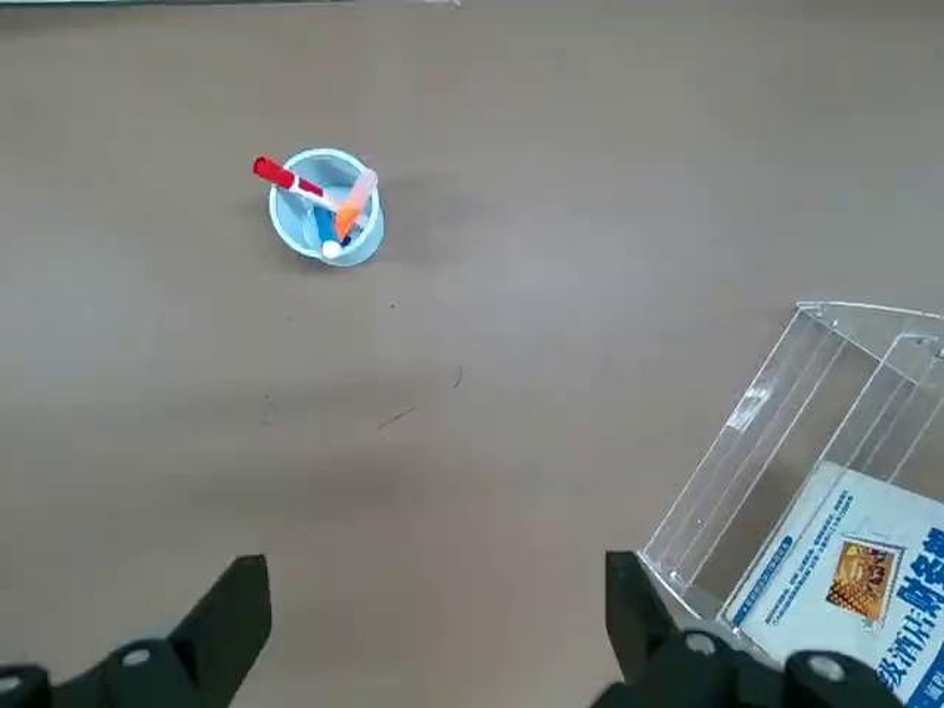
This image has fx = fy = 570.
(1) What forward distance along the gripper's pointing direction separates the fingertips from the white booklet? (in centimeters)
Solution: 27.1 centimeters in the pointing direction.
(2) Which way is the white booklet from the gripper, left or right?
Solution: Right, judging by the image.
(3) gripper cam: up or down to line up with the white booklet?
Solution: Nudge it down.
